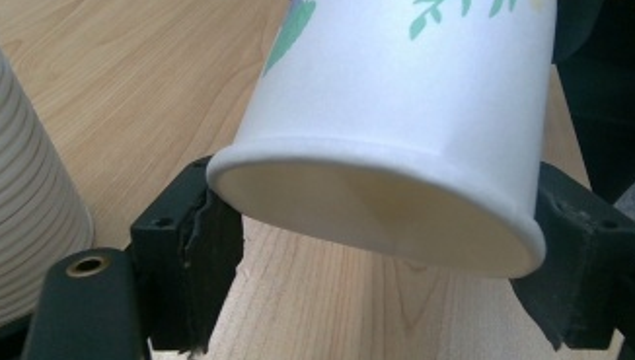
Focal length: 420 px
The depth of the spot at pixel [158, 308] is eight centimetres.
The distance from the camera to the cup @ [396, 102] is six centimetres.
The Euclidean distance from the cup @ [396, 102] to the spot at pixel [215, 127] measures twenty-one centimetres.
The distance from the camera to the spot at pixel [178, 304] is eight centimetres.
